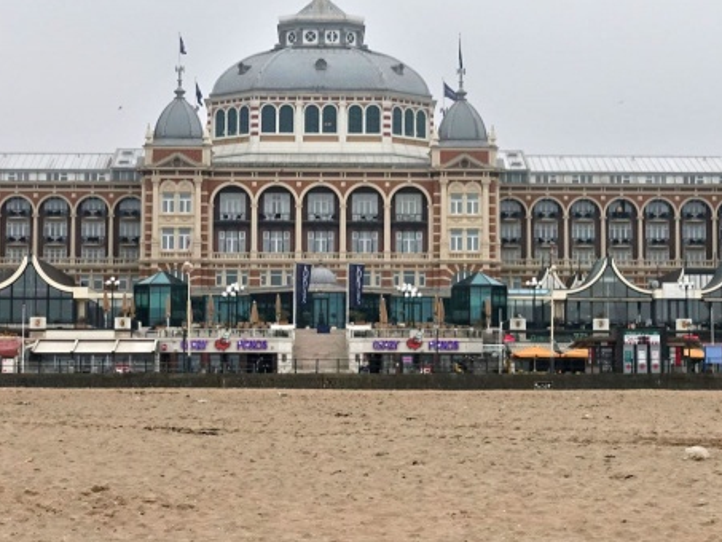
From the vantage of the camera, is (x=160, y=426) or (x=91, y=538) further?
(x=160, y=426)

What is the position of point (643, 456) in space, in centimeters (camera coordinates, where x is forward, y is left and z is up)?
(4524, -670, -441)

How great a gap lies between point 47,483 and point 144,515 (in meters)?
5.12

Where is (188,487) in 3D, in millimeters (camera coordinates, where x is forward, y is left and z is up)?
(38144, 3465, -4345)

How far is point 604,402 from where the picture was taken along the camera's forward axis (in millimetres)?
77363

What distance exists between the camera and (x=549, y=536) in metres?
31.6

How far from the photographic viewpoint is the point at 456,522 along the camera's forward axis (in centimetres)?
3325

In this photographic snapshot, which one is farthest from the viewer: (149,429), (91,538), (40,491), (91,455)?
(149,429)

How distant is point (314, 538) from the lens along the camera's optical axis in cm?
3150

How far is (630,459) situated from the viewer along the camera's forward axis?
145ft

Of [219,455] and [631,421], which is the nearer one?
[219,455]

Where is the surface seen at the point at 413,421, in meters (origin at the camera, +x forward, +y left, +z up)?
(61.38, -1.70, -4.87)

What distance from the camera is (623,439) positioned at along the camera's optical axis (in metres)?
52.1

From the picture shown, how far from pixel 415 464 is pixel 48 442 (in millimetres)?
11102

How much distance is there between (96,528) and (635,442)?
858 inches

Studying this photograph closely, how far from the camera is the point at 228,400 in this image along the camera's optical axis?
76.7m

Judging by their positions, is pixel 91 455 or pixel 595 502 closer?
pixel 595 502

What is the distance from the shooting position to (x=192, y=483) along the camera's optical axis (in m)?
38.7

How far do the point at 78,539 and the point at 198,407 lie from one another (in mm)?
39862

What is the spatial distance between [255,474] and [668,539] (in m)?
12.0

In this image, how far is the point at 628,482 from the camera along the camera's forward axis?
128ft

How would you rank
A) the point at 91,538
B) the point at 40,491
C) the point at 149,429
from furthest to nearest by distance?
the point at 149,429 > the point at 40,491 > the point at 91,538

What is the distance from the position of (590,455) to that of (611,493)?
858 cm
